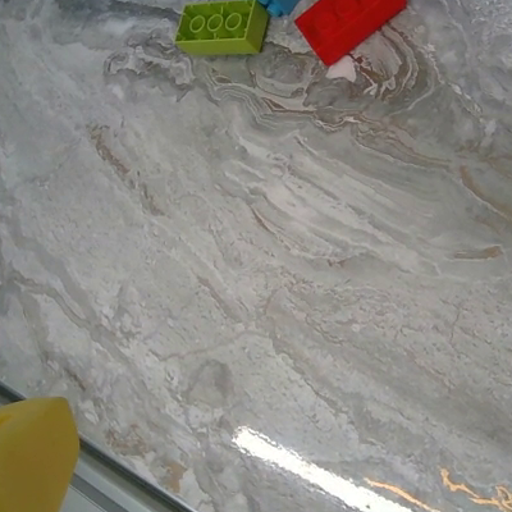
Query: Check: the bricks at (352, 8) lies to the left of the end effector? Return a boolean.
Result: false
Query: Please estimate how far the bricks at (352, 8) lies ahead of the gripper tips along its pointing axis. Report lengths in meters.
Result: 0.265 meters
